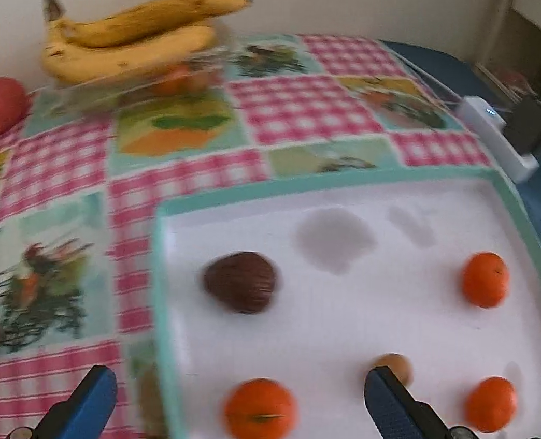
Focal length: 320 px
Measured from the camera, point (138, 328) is 17.4 cm away.
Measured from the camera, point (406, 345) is 17.6 cm away.
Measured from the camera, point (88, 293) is 18.4 cm away.
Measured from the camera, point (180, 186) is 23.1 cm away.
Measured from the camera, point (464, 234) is 22.9 cm away.
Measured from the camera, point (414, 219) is 23.2 cm away.
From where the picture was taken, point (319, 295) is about 19.1 cm away.
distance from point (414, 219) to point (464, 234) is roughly 4.9 cm
